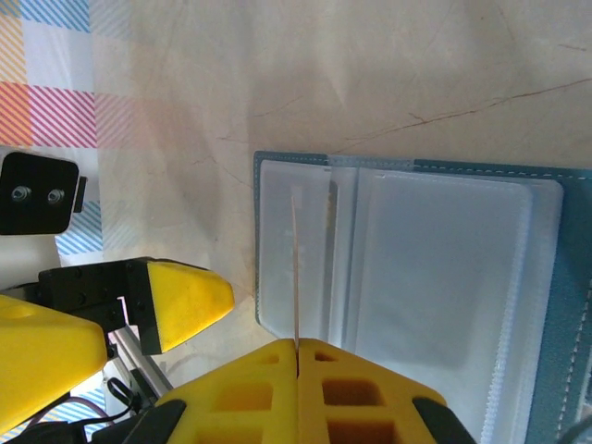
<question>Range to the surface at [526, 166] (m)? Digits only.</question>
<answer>0.104</answer>
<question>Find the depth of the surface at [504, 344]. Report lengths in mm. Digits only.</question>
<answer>106</answer>
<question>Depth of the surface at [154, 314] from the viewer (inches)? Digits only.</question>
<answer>8.9</answer>
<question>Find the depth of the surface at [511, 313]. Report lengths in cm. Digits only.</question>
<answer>10.4</answer>
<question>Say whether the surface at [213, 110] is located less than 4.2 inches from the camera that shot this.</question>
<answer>Nope.</answer>
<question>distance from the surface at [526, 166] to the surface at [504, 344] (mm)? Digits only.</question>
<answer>53</answer>
